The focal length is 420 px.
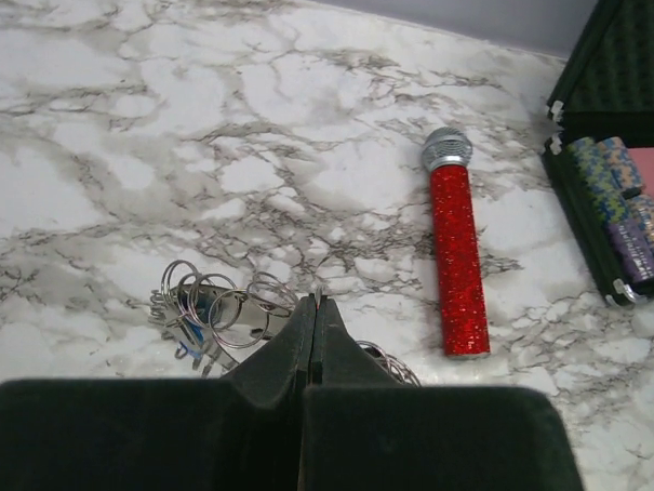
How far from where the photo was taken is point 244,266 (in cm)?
36.5

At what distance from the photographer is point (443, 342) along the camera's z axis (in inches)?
15.02

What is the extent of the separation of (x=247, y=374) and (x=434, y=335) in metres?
0.33

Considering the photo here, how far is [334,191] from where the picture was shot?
1.369ft

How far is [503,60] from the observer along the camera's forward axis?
22.30 inches

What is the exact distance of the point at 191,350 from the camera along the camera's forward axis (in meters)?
0.33

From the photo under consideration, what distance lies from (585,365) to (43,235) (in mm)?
502

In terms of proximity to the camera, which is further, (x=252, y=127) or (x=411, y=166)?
(x=411, y=166)

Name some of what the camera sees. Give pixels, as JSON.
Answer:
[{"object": "keyring", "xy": [221, 309]}]

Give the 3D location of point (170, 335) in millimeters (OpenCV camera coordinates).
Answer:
(-122, 70, 329)

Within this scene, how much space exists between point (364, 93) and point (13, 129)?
13.30 inches

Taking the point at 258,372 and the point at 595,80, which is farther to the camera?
the point at 595,80

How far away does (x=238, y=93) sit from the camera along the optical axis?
17.18 inches

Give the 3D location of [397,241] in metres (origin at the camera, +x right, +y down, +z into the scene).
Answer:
(0.069, -0.004, 0.412)

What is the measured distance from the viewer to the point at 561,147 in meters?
0.47

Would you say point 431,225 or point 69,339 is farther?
point 431,225

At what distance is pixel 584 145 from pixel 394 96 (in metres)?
0.22

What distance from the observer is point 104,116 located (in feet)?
1.28
